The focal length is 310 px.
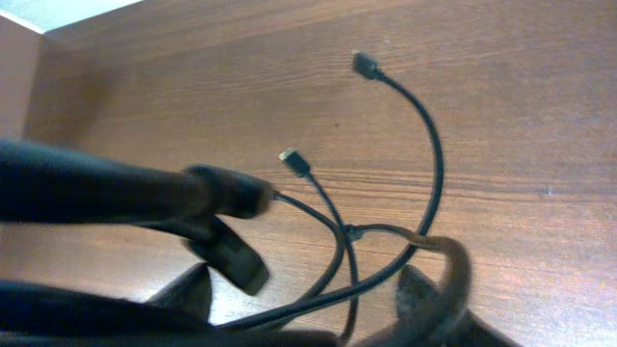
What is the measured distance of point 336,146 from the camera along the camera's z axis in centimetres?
44.0

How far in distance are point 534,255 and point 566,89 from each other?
0.611 ft

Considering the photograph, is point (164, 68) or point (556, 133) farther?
point (164, 68)

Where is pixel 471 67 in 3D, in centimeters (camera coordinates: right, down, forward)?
(20.5, -12.9, 38.5)

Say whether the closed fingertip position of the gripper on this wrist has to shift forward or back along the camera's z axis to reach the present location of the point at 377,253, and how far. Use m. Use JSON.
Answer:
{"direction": "forward", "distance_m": 0.301}

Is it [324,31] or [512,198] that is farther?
[324,31]

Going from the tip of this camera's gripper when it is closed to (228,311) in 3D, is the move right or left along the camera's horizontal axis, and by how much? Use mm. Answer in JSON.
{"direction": "left", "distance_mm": 116}

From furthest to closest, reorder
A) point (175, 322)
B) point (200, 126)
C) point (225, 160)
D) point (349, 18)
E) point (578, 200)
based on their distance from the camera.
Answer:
point (200, 126) > point (225, 160) > point (349, 18) > point (578, 200) > point (175, 322)

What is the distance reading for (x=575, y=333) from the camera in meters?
0.31

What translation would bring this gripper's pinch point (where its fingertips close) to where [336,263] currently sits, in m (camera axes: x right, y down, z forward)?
(0.041, 0.086, 0.319)

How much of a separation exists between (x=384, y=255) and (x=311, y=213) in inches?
4.40

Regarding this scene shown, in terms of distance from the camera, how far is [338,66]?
0.46m

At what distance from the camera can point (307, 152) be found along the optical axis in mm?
458

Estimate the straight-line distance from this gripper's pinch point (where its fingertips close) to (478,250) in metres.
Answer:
0.33

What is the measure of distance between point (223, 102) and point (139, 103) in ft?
0.70

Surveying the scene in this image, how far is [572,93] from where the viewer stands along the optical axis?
33.9 cm

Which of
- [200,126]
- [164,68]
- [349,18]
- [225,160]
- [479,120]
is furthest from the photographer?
[164,68]

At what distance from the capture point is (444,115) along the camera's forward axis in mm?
389

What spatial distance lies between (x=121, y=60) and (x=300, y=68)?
0.44 m

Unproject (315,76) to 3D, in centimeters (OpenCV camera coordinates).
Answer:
(1.5, -14.4, 47.2)

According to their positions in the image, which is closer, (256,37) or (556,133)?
(556,133)

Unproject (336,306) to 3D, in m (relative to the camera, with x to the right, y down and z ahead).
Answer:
(0.040, 0.174, 0.406)

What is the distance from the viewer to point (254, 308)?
453 mm

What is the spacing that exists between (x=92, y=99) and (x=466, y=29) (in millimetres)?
745

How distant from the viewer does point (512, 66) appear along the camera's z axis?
1.202 ft

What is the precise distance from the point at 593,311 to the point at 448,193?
0.17 meters

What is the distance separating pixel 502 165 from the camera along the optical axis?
35.5 centimetres
